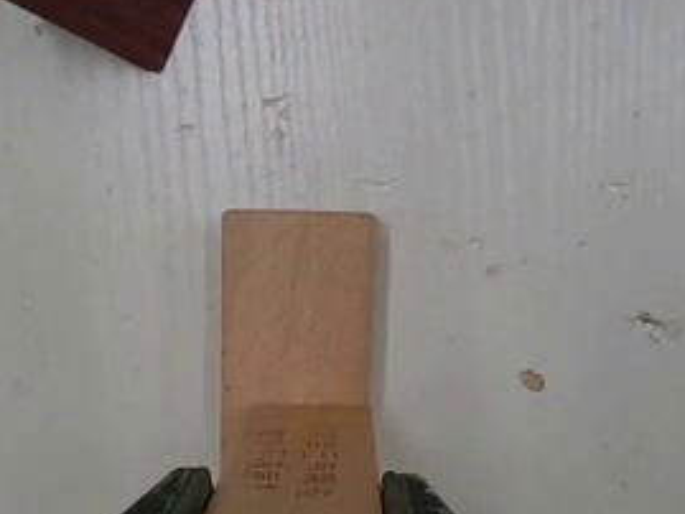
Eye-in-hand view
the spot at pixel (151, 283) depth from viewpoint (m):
0.214
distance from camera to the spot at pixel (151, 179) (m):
0.212
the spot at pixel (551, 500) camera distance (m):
0.209
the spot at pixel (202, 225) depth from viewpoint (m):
0.212
